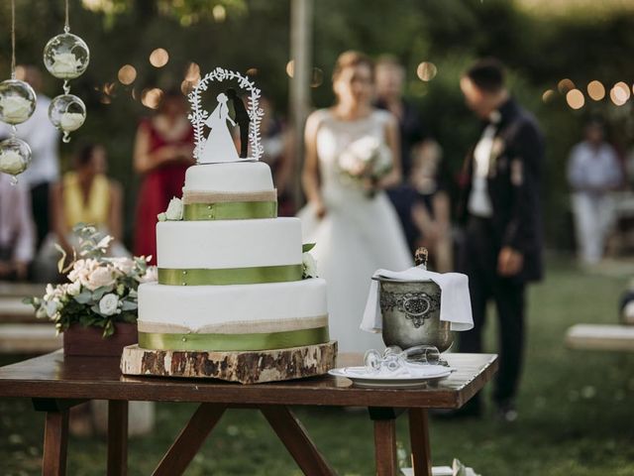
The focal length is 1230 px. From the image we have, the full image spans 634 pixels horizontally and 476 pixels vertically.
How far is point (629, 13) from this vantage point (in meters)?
25.6

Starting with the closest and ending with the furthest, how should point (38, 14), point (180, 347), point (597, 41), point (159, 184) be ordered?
1. point (180, 347)
2. point (159, 184)
3. point (38, 14)
4. point (597, 41)

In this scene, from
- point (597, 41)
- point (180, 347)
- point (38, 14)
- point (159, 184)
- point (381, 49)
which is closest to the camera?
point (180, 347)

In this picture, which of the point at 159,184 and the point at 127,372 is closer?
the point at 127,372

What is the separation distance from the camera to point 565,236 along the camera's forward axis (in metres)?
23.6

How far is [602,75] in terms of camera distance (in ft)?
86.6

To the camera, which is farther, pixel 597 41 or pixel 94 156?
pixel 597 41

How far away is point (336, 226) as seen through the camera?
8625 millimetres

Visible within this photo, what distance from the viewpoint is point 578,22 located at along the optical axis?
2711 cm

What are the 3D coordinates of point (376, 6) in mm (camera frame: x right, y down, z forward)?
(1112, -4291, 22750)

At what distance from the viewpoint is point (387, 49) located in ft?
77.0

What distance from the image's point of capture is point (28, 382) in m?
3.74

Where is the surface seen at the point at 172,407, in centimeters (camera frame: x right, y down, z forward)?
(-100, 118, 853)

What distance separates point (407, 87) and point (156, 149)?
1170 cm

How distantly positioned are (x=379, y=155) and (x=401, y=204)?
2.86 metres

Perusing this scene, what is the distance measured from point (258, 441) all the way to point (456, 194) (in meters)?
13.8

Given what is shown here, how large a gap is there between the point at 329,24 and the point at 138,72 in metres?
3.43

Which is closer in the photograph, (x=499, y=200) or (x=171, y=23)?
(x=499, y=200)

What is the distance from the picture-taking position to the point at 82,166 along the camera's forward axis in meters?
11.4

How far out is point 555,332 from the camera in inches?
485

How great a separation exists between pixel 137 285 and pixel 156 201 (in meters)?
6.05

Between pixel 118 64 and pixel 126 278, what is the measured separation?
15.6 m

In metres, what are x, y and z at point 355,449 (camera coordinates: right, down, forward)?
(0.22, 1.20, 6.94)
